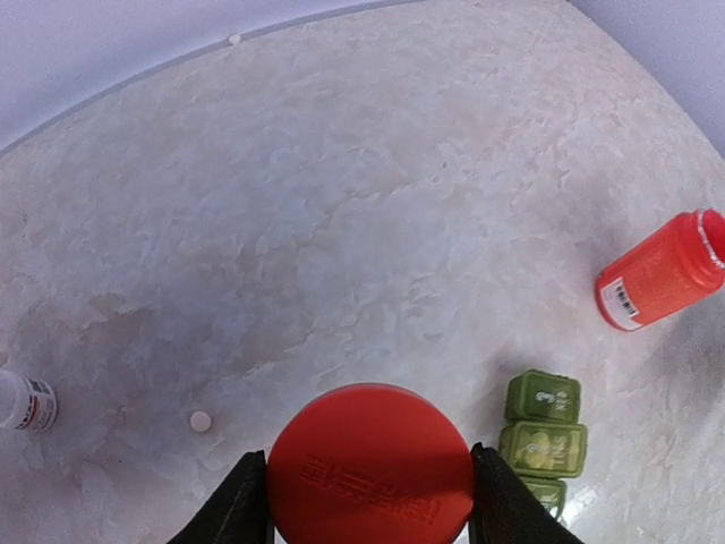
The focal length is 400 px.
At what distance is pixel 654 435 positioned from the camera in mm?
218

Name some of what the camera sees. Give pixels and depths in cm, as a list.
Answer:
- stray pill [201,422]: 19.7 cm
- uncapped orange bottle [657,272]: 19.5 cm
- pillbox [540,441]: 17.8 cm
- red cap [369,470]: 8.3 cm

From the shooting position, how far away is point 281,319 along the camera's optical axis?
22.8 cm

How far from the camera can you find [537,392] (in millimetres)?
199

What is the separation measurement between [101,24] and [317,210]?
272 millimetres

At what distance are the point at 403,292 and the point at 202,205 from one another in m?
0.144

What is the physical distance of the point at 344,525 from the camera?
0.262 ft

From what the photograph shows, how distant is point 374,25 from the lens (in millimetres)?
353

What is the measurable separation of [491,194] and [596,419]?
0.175 meters

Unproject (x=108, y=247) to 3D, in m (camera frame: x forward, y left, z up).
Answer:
(0.232, 0.172, 0.017)

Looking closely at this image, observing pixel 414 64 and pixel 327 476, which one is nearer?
pixel 327 476

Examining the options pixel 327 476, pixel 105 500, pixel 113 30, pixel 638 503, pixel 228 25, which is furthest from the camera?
pixel 228 25

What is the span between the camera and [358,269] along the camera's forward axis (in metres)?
0.245

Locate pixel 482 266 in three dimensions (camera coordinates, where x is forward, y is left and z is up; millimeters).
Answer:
(255, -77, 4)

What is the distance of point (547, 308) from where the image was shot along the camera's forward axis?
0.248 metres

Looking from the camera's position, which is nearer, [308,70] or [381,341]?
[381,341]

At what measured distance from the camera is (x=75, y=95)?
29.4 centimetres

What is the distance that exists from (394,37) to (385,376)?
315 mm
